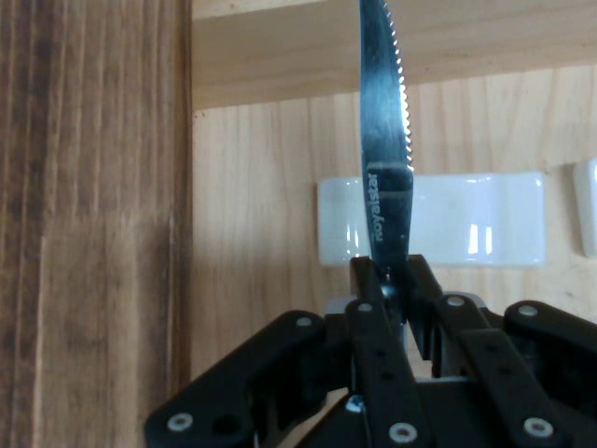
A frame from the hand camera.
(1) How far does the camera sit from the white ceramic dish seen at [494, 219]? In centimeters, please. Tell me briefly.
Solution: Approximately 25.3 cm.
